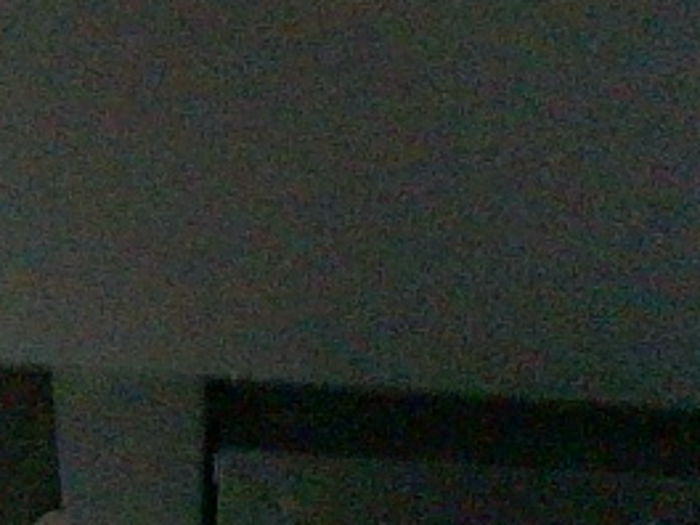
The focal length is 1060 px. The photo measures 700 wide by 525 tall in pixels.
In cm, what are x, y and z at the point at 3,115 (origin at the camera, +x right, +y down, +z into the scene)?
(-5.2, -2.2, 15.4)

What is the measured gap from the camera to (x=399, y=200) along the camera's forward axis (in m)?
0.17

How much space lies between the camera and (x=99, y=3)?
0.472 feet

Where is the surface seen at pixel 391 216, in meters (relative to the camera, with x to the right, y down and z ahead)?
(0.006, -0.007, 0.168)

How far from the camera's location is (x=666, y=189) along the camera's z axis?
0.17m

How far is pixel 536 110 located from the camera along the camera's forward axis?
0.16m

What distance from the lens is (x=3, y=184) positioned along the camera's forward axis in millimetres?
162

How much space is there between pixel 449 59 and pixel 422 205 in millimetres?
25

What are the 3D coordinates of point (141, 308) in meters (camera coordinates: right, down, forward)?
(-0.035, 0.008, 0.178)

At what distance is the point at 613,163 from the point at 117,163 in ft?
0.25

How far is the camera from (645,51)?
15.3 centimetres

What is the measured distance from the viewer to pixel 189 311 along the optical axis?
0.585 feet

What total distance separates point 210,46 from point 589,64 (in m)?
0.05

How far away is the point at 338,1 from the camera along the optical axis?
0.15m

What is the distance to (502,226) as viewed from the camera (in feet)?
0.56
